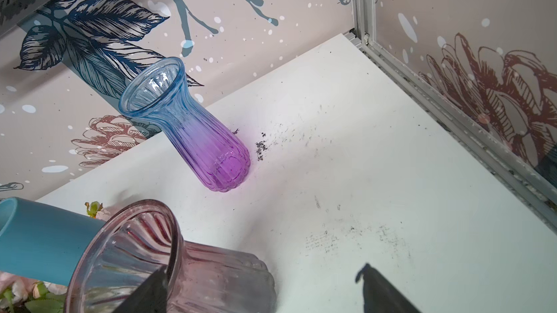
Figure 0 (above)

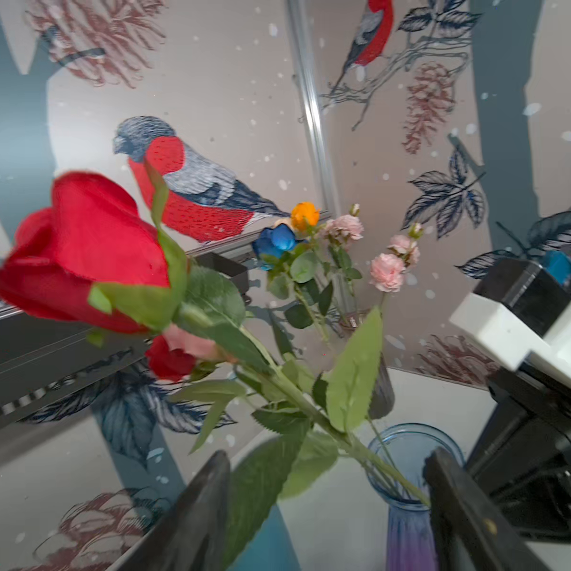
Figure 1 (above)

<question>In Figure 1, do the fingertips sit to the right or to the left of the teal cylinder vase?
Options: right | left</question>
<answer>left</answer>
